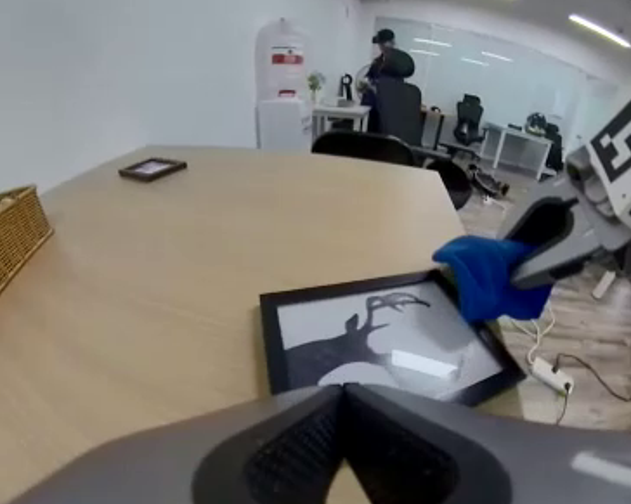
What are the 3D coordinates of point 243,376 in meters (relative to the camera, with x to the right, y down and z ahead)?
(-0.057, 0.097, 0.188)

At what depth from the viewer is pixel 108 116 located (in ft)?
2.23

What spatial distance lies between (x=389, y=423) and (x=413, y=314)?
178mm

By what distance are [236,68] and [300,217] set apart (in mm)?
1364

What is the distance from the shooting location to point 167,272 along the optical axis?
0.29 metres

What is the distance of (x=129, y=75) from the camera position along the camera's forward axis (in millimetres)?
700

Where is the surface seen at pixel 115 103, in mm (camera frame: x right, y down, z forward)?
(-667, -495, 688)

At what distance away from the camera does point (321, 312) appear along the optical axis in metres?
0.24

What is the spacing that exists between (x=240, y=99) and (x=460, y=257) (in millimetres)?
1570

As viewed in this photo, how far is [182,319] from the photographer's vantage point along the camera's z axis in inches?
9.16

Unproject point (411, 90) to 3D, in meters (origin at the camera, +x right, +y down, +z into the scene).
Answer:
(0.610, -1.056, 1.478)

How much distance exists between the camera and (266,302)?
246mm

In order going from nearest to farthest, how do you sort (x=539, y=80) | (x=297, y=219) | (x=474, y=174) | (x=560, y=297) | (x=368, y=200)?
(x=297, y=219), (x=368, y=200), (x=560, y=297), (x=474, y=174), (x=539, y=80)

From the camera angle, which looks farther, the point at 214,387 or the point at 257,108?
the point at 257,108

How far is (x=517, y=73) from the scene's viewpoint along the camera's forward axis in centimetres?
340.5

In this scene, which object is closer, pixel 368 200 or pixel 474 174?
pixel 368 200

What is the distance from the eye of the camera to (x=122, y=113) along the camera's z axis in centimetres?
72.8

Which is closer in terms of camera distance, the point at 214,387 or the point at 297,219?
the point at 214,387

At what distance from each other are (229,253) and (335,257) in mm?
133

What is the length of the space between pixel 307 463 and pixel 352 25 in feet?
16.38

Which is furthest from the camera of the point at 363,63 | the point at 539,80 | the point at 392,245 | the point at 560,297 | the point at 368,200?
the point at 363,63

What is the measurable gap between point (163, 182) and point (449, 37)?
18.099 ft

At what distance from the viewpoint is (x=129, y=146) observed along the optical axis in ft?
2.61
